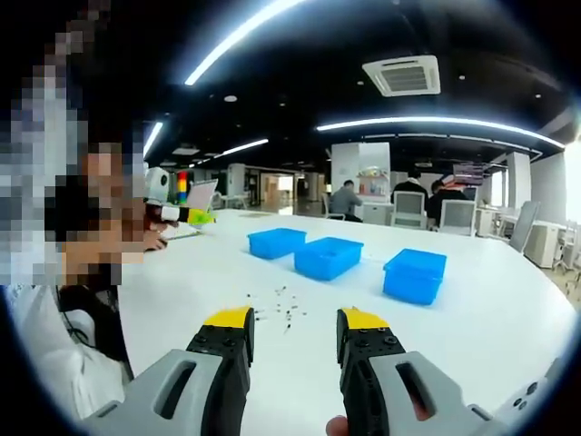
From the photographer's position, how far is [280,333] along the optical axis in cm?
23.8

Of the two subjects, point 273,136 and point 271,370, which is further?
point 273,136

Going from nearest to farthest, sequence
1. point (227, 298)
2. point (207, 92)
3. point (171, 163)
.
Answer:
point (227, 298)
point (207, 92)
point (171, 163)

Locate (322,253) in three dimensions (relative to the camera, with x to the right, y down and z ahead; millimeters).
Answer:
(81, 100, 553)

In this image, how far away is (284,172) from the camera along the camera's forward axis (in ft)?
15.295

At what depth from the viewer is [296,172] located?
15.216ft

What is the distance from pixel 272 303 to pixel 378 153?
4355 millimetres

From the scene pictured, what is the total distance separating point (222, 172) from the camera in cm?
485.5

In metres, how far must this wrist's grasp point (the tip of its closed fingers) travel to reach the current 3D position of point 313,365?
0.128

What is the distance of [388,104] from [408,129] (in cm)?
151.3

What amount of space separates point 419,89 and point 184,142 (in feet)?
17.942

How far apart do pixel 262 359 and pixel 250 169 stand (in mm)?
4908

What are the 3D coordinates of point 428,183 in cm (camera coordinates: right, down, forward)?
(377.9, -104.3, 443.8)

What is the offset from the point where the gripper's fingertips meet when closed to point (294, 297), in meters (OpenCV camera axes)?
(-0.012, 0.092, 0.215)

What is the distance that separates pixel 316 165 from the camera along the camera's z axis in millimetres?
4602

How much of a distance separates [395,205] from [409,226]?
0.369m

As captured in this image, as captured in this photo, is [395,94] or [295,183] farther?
[295,183]

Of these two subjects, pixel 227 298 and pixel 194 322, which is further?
pixel 227 298

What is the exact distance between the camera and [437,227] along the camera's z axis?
5.934ft

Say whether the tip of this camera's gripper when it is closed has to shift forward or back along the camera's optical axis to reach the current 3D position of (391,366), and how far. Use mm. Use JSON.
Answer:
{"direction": "back", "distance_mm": 81}

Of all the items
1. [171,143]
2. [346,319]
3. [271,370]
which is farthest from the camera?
[171,143]

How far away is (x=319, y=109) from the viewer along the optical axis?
3271 mm

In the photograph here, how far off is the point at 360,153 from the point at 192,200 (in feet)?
13.294

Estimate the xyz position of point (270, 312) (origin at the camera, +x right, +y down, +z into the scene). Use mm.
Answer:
(-40, 155, 293)

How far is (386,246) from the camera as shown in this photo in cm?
65.3

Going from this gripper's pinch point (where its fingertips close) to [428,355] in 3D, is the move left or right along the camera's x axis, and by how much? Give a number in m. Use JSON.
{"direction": "right", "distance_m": 0.163}

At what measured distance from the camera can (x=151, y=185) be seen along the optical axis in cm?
28.1
